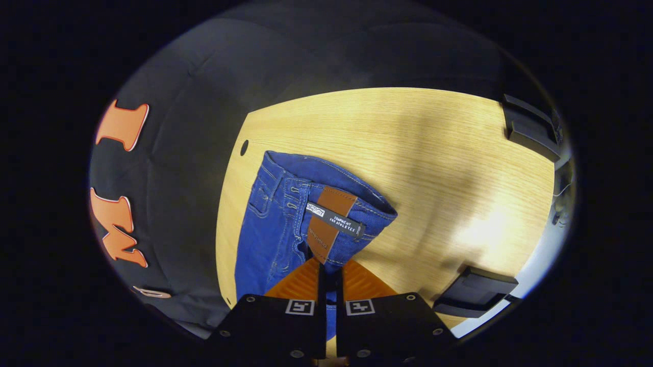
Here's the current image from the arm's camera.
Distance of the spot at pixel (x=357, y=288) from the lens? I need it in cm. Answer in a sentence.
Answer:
The spot at pixel (x=357, y=288) sits 8.2 centimetres from the camera.
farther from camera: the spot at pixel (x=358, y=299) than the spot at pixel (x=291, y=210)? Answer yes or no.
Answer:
No.
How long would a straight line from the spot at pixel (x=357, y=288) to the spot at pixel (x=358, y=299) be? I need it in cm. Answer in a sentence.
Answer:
Measured in 3D, the distance from the spot at pixel (x=357, y=288) to the spot at pixel (x=358, y=299) is 1.2 centimetres.
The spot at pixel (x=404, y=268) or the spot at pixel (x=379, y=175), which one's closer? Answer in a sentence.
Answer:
In the comparison between the spot at pixel (x=379, y=175) and the spot at pixel (x=404, y=268), the closer to the camera is the spot at pixel (x=404, y=268).
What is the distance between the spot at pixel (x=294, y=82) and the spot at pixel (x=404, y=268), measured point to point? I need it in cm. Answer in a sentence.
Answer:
A straight line from the spot at pixel (x=294, y=82) to the spot at pixel (x=404, y=268) would be 65.8 centimetres long.
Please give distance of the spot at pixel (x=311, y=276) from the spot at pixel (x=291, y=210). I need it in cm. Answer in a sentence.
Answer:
The distance separating the spot at pixel (x=311, y=276) and the spot at pixel (x=291, y=210) is roughly 11.8 centimetres.
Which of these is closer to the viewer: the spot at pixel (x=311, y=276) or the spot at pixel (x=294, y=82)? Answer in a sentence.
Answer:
In the comparison between the spot at pixel (x=311, y=276) and the spot at pixel (x=294, y=82), the closer to the camera is the spot at pixel (x=311, y=276).
